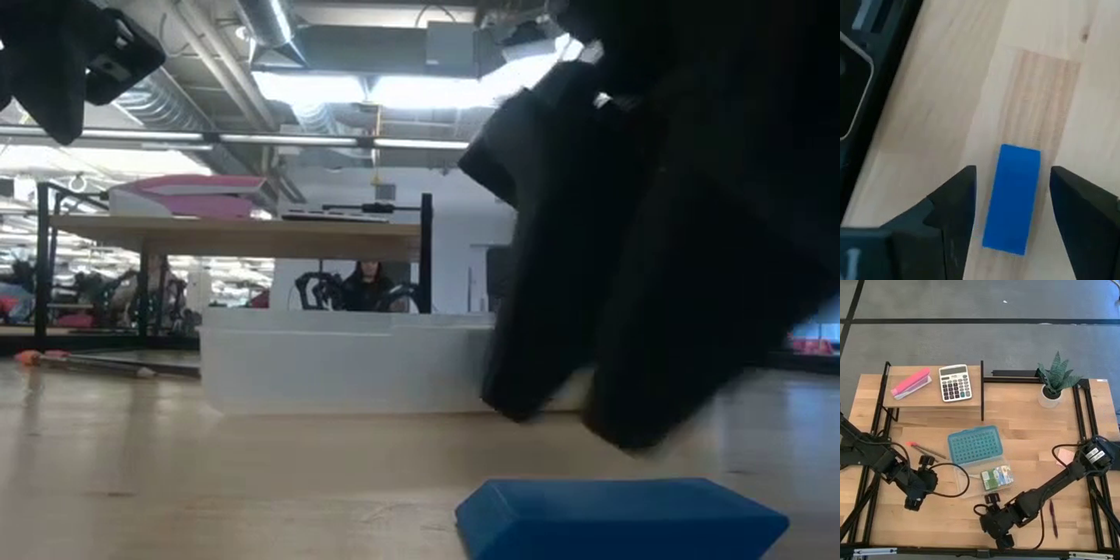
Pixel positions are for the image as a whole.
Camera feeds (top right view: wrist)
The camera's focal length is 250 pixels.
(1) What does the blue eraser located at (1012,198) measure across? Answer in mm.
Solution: roughly 20 mm
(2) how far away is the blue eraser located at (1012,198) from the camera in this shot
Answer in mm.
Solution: roughly 118 mm
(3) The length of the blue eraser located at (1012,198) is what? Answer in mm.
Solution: roughly 49 mm
